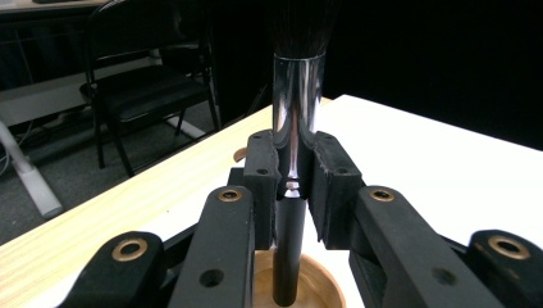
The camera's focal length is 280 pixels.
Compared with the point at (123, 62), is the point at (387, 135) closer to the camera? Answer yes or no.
yes
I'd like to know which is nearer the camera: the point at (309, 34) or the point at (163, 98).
Should be the point at (309, 34).
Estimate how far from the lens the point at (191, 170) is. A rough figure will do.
The point at (191, 170) sits about 37 centimeters away.
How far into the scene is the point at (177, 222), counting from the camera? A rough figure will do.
27 centimeters or so.
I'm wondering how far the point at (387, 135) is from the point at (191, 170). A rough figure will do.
approx 29 centimeters
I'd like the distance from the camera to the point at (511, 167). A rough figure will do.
Looks like 36 centimeters.
